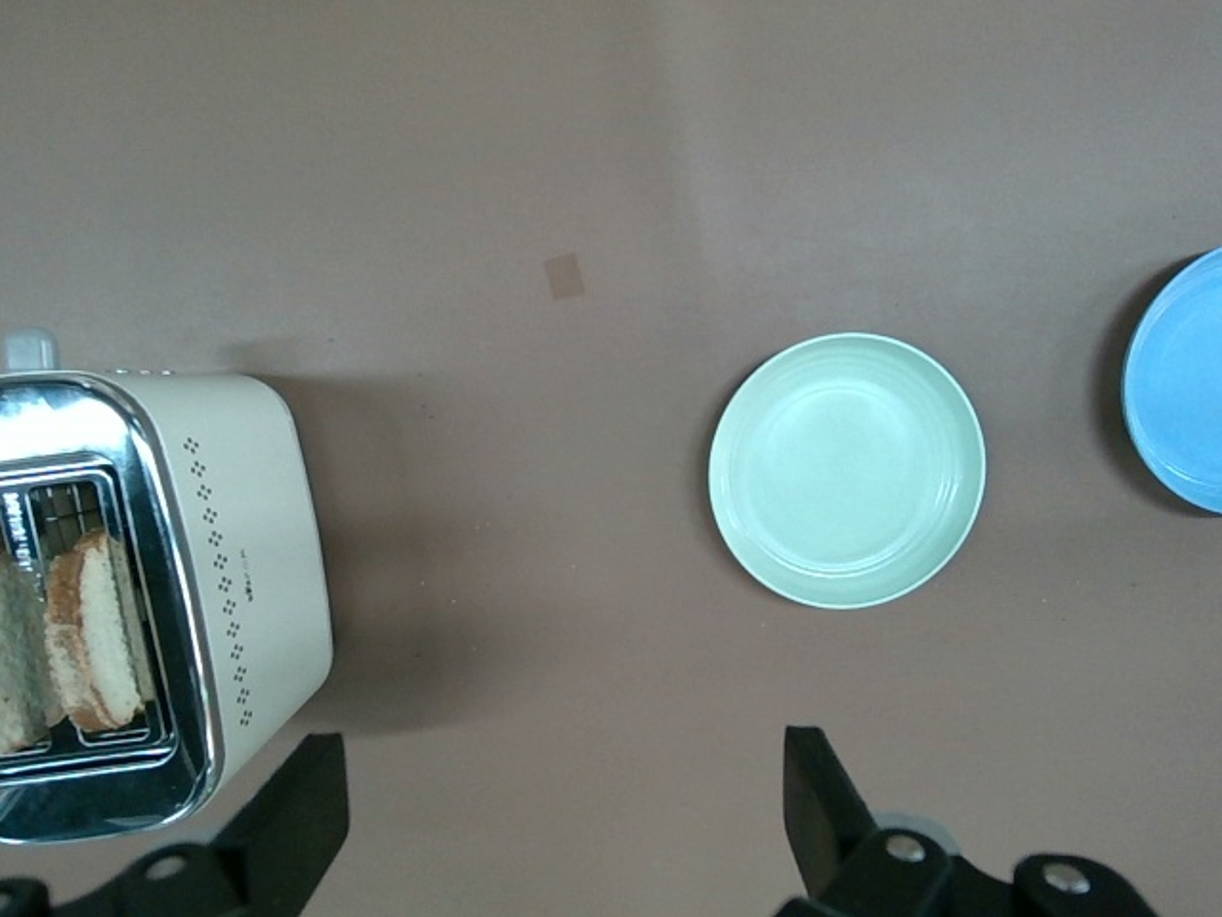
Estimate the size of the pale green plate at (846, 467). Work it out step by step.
Real span: about 20.0 cm
Edges: (847, 335), (847, 608)
Span in pixels = 608 - 335 = 273 px
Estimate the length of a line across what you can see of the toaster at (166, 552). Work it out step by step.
Real span: about 25.2 cm
Edges: (166, 371), (166, 824)
Span in pixels = 824 - 371 = 453 px
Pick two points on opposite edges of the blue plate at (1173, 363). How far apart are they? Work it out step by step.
Real span: about 15.1 cm
Edges: (1172, 279), (1172, 491)
Span in pixels = 491 - 279 = 212 px
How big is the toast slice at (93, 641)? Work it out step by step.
Real span: about 9.2 cm
Edges: (74, 548), (112, 729)
Span in pixels = sqrt((112 - 74)^2 + (729 - 548)^2) = 185 px
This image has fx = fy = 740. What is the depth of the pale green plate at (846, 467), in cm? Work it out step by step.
Depth = focal length * real span / span in pixels = 740 * 20.0 / 273 = 54.2 cm
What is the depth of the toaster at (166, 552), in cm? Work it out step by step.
Depth = focal length * real span / span in pixels = 740 * 25.2 / 453 = 41.2 cm
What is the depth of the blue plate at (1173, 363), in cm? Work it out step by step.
Depth = focal length * real span / span in pixels = 740 * 15.1 / 212 = 52.7 cm
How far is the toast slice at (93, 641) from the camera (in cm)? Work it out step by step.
Depth = focal length * real span / span in pixels = 740 * 9.2 / 185 = 36.8 cm
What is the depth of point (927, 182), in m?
0.529
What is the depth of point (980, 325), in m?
0.540
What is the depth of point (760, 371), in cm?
52.5
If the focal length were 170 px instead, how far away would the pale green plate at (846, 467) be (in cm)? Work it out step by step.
Depth = focal length * real span / span in pixels = 170 * 20.0 / 273 = 12.5 cm
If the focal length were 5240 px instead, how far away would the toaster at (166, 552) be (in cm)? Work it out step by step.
Depth = focal length * real span / span in pixels = 5240 * 25.2 / 453 = 291.5 cm
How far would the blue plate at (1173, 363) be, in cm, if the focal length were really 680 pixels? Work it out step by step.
Depth = focal length * real span / span in pixels = 680 * 15.1 / 212 = 48.4 cm
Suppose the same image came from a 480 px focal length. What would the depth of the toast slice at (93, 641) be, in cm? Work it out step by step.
Depth = focal length * real span / span in pixels = 480 * 9.2 / 185 = 23.9 cm
